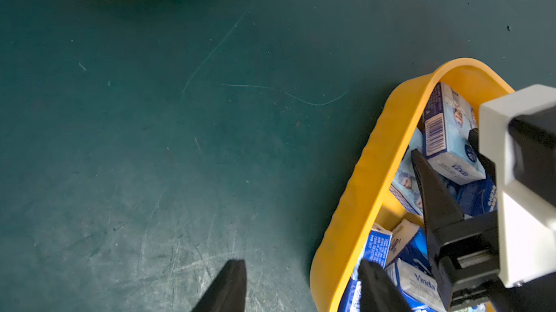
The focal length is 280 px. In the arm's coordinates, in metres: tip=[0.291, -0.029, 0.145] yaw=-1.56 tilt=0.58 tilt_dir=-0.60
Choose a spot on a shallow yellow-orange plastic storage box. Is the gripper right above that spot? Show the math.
Shallow yellow-orange plastic storage box: pixel (369, 203)
Where the gripper would land: (245, 190)
Gap right in the picture ≈ 0.077 m
Gap up in the picture ≈ -0.003 m
Picture right, in the arm's axes = (cos(yaw), sin(yaw)) = (cos(-1.56), sin(-1.56)) = (0.011, -1.000)
Picture up, in the arm's axes = (-sin(yaw), cos(yaw)) = (1.000, 0.011)
Move = gap right × picture right + gap up × picture up = 0.077 × (0.011, -1.000) + (-0.003) × (1.000, 0.011) = (-0.002, -0.077) m
New position = tip + move = (0.291, -0.029) + (-0.002, -0.077) = (0.289, -0.106) m
Length of the move = √((-0.002)² + (-0.077)²) = 0.077 m
Lined up (within 0.02 m)? 0.077 ≥ 0.02, so no
